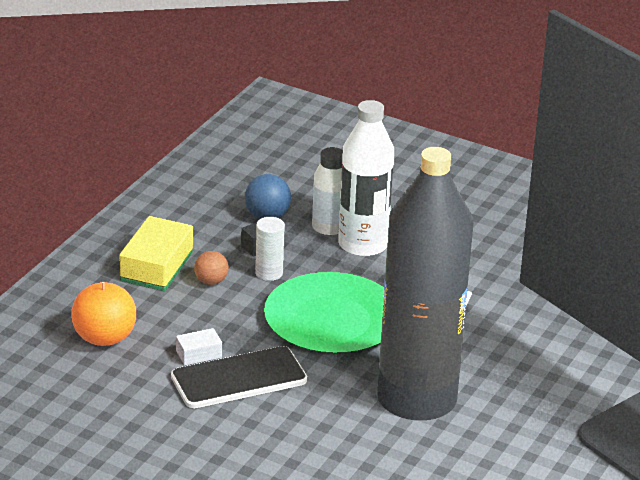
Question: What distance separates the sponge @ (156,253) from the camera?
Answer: approx. 2.55 metres

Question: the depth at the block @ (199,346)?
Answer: approx. 2.44 metres

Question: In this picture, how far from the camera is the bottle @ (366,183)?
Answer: approx. 2.58 metres

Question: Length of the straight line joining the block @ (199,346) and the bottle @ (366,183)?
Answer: approx. 0.30 metres

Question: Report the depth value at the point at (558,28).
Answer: approx. 2.28 metres

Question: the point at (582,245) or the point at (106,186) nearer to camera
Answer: the point at (582,245)

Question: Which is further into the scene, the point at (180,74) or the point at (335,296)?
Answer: the point at (180,74)

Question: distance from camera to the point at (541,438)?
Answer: approx. 2.36 metres

